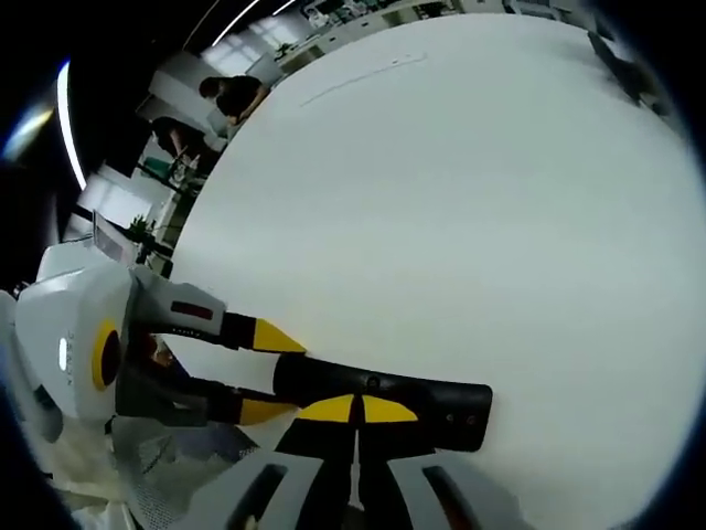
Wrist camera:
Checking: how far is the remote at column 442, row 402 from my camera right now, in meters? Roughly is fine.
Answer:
0.11 meters
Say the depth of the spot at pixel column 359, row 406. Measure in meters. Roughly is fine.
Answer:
0.10 meters
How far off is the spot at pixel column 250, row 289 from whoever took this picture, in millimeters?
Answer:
242 millimeters
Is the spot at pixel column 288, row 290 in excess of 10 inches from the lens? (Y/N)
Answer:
N
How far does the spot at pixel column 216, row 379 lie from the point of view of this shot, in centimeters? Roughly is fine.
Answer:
23 centimeters
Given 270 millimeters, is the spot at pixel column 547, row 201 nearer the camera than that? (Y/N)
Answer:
Y
